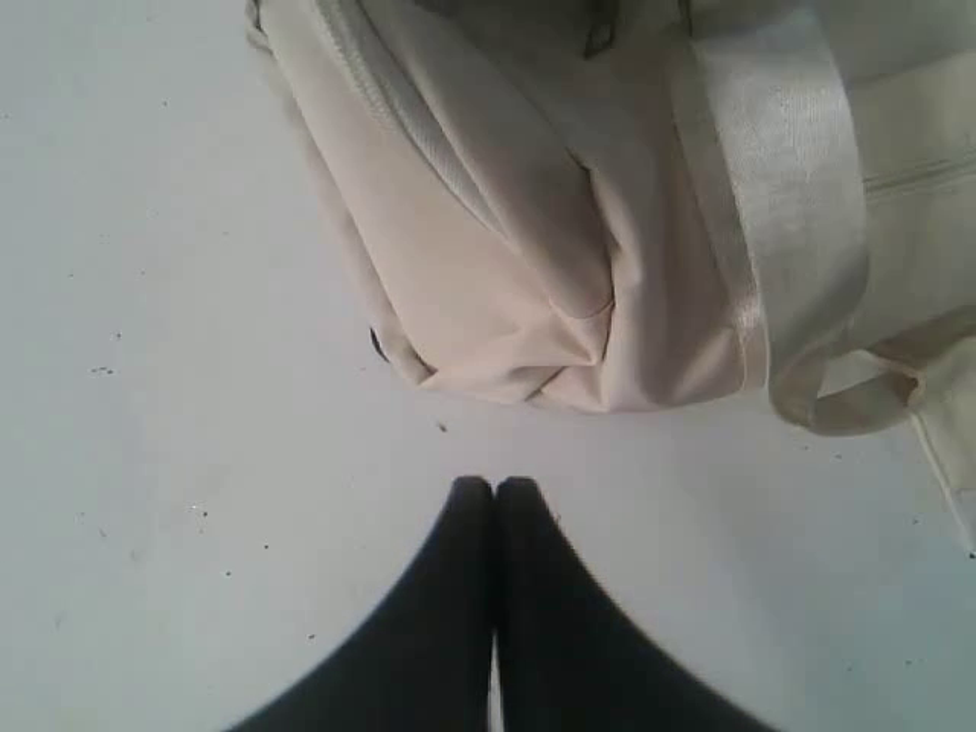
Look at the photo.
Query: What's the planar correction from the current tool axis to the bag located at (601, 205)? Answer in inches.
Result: 1.2 inches right, 1.2 inches up
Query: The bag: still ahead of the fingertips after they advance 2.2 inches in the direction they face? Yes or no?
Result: yes
